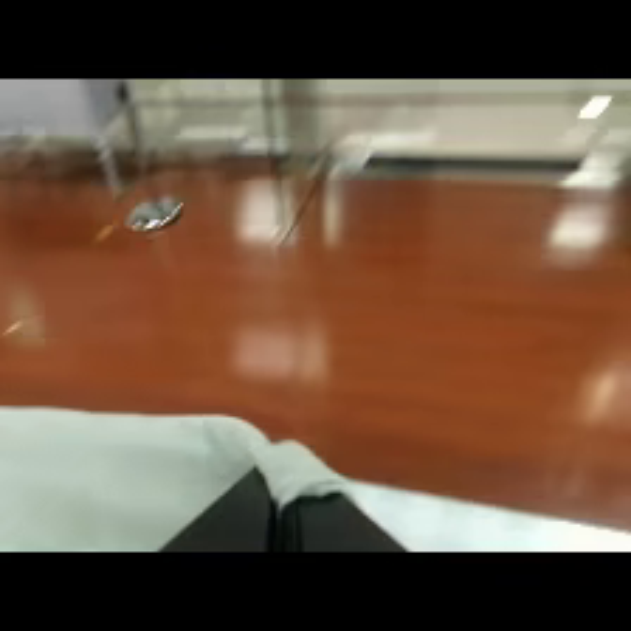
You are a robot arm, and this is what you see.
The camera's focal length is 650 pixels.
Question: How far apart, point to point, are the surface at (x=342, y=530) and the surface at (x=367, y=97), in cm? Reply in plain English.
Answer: The surface at (x=367, y=97) lies at a distance from the surface at (x=342, y=530) of about 108.2 centimetres.

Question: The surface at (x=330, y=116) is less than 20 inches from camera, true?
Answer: No.

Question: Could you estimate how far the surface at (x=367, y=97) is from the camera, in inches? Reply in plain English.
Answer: The surface at (x=367, y=97) has a depth from the camera of 43.4 inches.

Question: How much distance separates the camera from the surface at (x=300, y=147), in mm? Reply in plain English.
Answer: From where the picture was taken, the surface at (x=300, y=147) is about 1195 millimetres away.

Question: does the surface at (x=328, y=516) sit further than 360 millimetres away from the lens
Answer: No.

